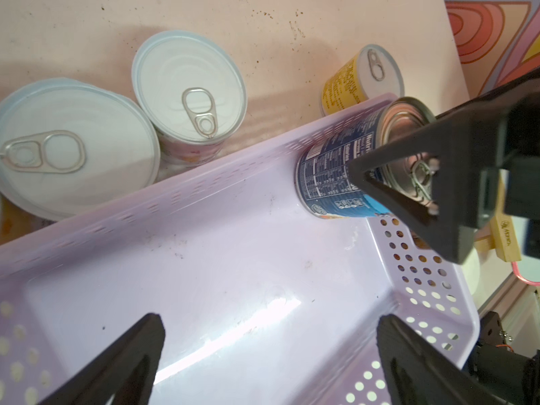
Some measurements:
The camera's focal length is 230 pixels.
1. distance from camera to the spot at pixel (75,75) in cm?
17.4
2. What's the camera's distance to the yellow-labelled tin near (347,84) in cm?
24.3
3. What is the depth value of the spot at pixel (348,49) in cm?
31.6
4. Estimate how far from the lens the spot at pixel (238,293) is. Answer in cm.
21.3
5. If you measured straight from the spot at pixel (444,27) to the yellow-labelled tin near (347,84) with a ruler, what would you get in cm?
40.1
